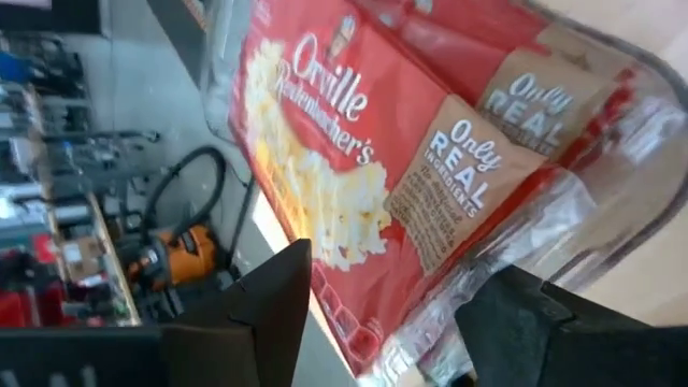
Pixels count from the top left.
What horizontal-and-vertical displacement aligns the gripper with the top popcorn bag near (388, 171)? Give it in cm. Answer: 0.3 cm to the right, 2.5 cm up.
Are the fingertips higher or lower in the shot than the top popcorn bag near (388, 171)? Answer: Lower.
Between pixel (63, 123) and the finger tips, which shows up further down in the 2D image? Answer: The finger tips.
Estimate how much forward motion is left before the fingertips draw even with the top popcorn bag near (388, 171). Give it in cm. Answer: 1.2 cm.
